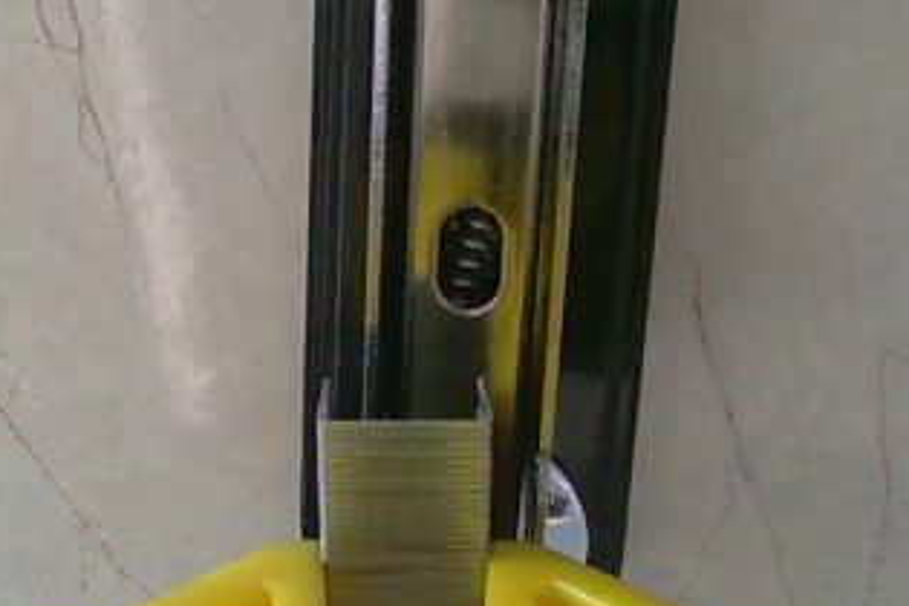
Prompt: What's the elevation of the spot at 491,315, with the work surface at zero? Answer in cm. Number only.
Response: 3.1

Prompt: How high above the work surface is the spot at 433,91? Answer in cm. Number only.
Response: 3.2

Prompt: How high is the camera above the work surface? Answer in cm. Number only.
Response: 11.5

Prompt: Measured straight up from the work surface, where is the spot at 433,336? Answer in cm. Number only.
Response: 3.2

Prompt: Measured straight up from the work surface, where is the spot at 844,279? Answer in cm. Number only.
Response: 0.0

